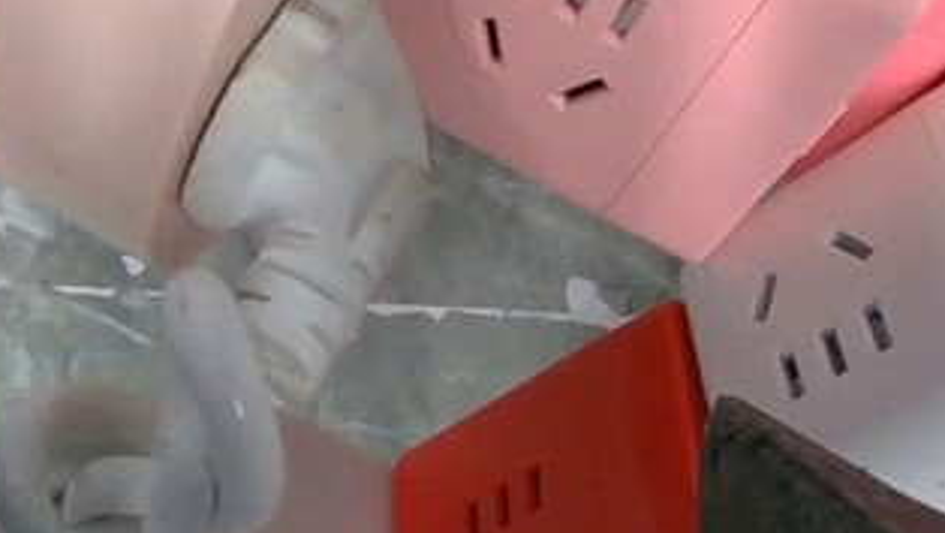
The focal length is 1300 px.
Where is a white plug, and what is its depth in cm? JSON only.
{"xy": [308, 167], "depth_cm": 13.7}
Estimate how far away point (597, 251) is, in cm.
36.5
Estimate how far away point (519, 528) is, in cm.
19.2
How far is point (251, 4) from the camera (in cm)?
12.5
